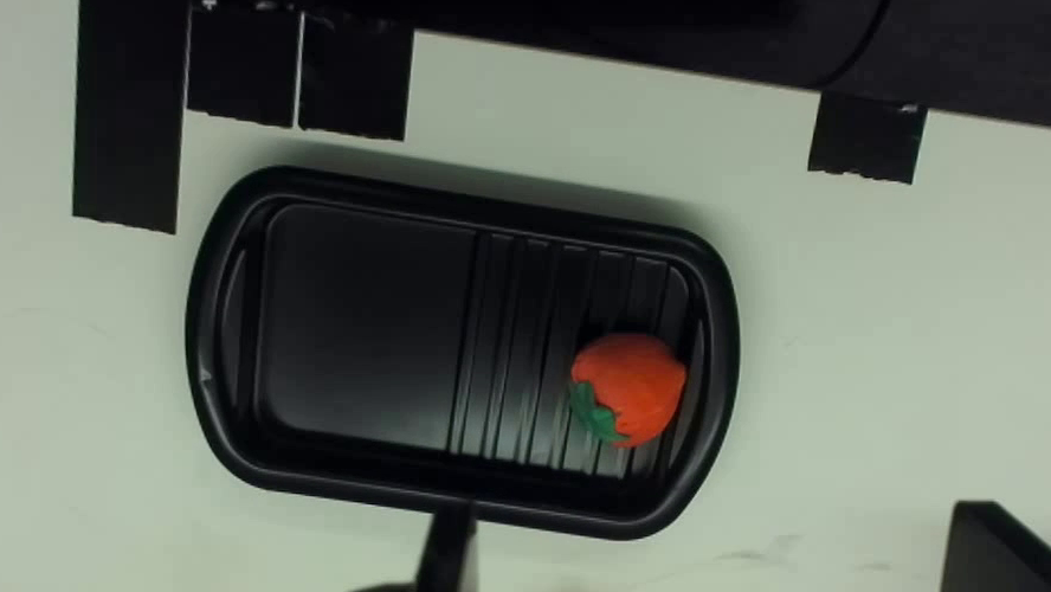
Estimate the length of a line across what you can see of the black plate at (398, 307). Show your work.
Actual size ≈ 25.5 cm
Edges: (188, 313), (731, 400)
Apparent size = √((731 − 188)² + (400 − 313)²) = 550 px
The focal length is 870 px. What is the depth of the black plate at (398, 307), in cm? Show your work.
Distance from the camera = focal length × actual size ÷ apparent size = 870 × 25.5 ÷ 550 = 40.3 cm
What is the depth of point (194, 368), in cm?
41.2
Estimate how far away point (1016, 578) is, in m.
0.134
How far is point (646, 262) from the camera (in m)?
0.414
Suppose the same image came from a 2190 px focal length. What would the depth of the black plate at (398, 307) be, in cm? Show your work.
Distance from the camera = focal length × actual size ÷ apparent size = 2190 × 25.5 ÷ 550 = 101.5 cm
